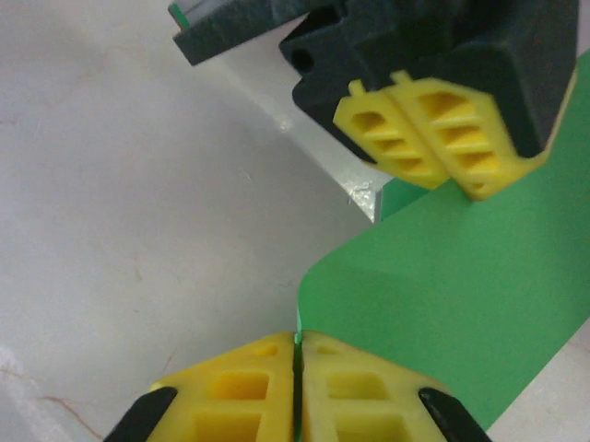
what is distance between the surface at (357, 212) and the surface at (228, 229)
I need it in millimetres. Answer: It comes to 56mm.
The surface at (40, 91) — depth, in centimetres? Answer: The camera is 15.2cm from the surface at (40, 91).
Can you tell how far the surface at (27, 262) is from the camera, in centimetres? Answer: It's roughly 13.0cm from the lens.
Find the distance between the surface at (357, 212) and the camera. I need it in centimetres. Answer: About 15.7cm from the camera.
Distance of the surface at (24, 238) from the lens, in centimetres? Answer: Approximately 13.2cm.
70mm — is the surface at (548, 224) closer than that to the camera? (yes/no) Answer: No.
